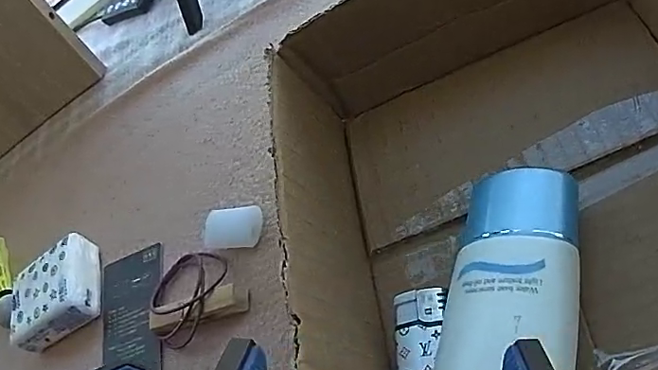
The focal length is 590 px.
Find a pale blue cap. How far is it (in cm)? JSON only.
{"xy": [512, 201], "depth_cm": 20.2}
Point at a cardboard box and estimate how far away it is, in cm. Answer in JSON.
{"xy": [560, 34], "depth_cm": 25.8}
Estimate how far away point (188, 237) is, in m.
0.316
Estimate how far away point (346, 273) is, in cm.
22.7
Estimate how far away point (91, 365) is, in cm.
30.8
